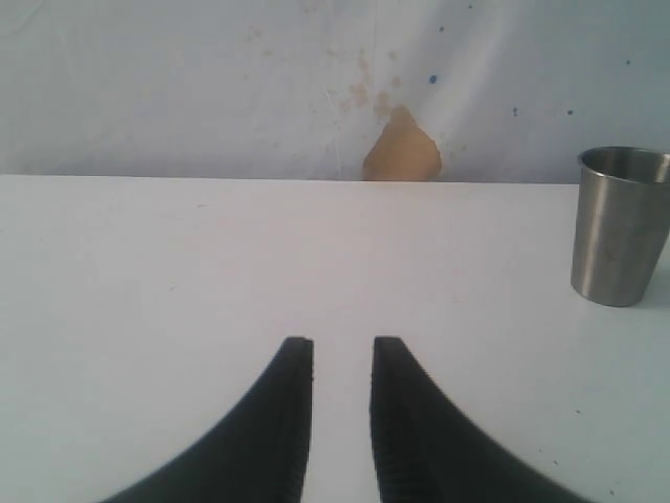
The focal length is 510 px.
**Question:** does the gripper need to shift left to line up with the steel tumbler located at (617, 224)
(A) Yes
(B) No
**Answer:** B

**Question:** how much further does the gripper need to advance to be level with the steel tumbler located at (617, 224)
(A) 0.29 m
(B) 0.49 m
(C) 0.84 m
**Answer:** A

